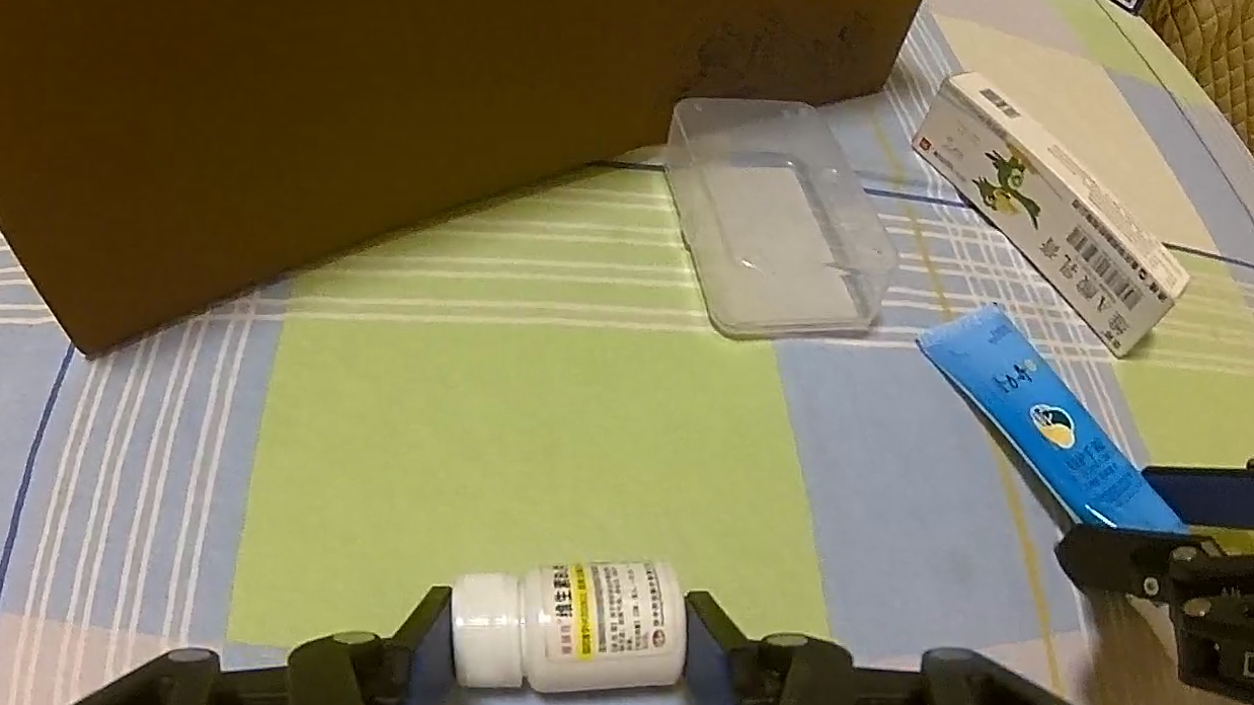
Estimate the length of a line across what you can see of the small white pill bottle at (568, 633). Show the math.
Real span ≈ 2.5 cm
Opposite edges: (565, 564), (572, 690)
Span in pixels = √((572 − 565)² + (690 − 564)²) = 126 px
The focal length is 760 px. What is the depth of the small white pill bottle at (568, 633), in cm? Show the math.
Distance from the camera = focal length × real span / span in pixels = 760 × 2.5 / 126 = 15.1 cm
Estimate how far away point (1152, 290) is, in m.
0.214
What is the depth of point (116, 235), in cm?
16.9
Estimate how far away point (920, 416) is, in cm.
21.6
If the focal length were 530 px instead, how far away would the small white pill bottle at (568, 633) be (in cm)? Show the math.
Distance from the camera = focal length × real span / span in pixels = 530 × 2.5 / 126 = 10.5 cm
